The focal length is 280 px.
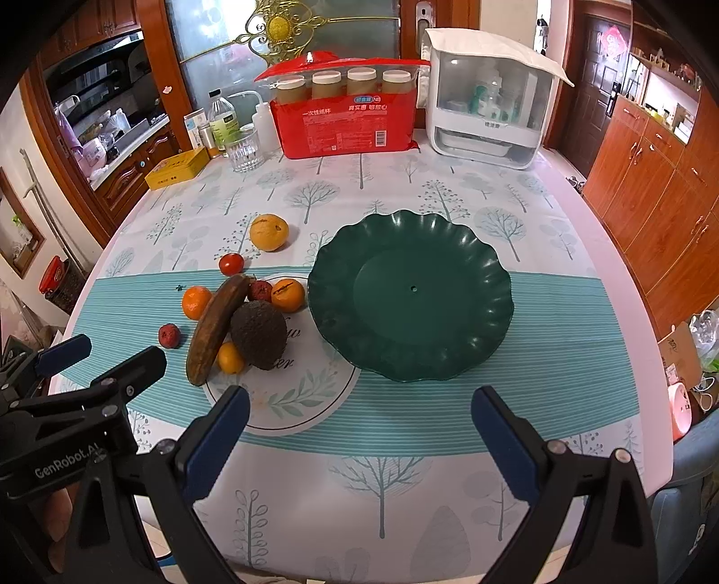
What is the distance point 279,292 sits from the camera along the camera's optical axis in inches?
11.78

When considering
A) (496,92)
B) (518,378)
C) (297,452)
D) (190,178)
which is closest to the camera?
(297,452)

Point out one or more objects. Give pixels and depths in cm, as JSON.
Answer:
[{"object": "empty scalloped green plate", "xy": [411, 296], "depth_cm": 31.7}]

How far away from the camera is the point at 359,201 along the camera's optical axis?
432 mm

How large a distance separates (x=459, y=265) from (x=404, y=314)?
103mm

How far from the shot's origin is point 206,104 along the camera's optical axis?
1.756 feet

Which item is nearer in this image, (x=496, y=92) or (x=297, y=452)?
(x=297, y=452)

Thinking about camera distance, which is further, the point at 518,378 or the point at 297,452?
the point at 518,378

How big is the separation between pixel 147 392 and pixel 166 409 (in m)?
0.04

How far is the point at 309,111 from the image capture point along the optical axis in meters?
0.42

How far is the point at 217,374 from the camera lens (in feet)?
0.93

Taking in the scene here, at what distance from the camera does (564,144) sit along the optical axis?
2.00 m

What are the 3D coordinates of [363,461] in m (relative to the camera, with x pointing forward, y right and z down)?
(0.232, 0.003, 0.144)

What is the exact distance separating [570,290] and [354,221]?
349mm

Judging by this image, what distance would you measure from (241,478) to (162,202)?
0.63 m

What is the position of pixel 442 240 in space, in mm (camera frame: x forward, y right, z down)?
(352, 111, -93)

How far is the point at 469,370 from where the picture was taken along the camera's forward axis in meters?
0.27

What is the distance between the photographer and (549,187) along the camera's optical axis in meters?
0.46
